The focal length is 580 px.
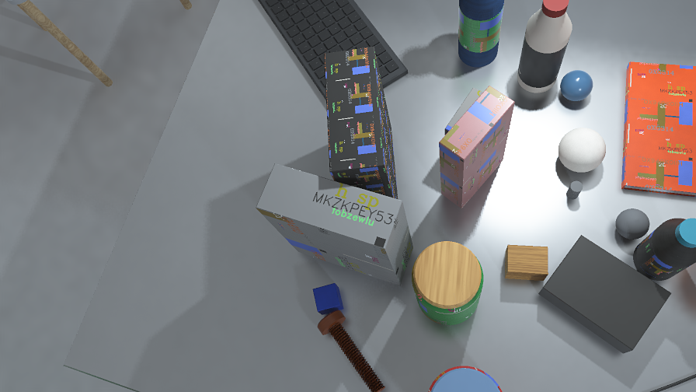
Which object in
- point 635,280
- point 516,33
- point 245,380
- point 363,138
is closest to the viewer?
point 363,138

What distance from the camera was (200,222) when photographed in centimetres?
88.0

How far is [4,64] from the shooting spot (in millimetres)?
2078

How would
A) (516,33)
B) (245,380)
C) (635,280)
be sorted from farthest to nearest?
1. (516,33)
2. (245,380)
3. (635,280)

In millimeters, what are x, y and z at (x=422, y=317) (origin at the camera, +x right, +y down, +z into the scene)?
(99, 162, 778)

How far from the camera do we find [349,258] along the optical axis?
0.742 meters

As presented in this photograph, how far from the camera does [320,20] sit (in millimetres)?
954

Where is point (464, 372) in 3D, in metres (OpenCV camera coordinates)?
(0.131, 0.198, 0.655)

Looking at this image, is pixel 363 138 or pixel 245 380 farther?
pixel 245 380

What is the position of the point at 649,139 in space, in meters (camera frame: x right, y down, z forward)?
(0.410, -0.077, 0.795)

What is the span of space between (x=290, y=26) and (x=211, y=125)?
20.8cm

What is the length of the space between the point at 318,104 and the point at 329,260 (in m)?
0.258

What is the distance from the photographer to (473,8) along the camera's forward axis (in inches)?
30.21

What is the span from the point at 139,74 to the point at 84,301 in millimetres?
764

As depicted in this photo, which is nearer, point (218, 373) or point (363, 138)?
point (363, 138)

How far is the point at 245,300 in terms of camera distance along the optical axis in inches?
32.54

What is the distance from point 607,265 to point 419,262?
9.64 inches

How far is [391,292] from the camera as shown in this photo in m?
0.797

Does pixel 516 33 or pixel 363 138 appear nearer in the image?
pixel 363 138

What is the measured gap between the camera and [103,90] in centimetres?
196.4

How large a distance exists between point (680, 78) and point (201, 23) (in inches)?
62.16

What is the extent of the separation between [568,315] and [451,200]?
0.214m

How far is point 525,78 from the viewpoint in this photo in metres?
0.843
